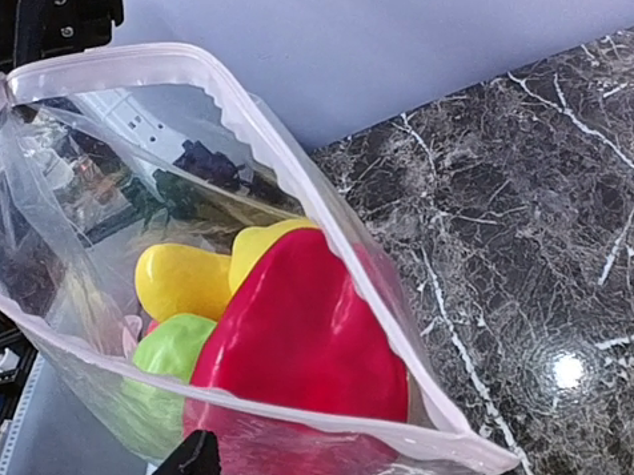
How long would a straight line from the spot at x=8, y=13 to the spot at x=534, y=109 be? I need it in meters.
Best guess: 0.515 m.

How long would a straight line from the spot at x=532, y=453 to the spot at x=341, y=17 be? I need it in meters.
Best guess: 0.551 m.

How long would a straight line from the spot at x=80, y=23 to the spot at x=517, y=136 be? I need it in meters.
Best guess: 0.440 m.

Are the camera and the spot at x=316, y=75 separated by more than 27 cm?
yes

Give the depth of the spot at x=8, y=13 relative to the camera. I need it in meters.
Around 0.160 m.

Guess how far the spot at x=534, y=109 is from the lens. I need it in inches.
18.9 in or so.

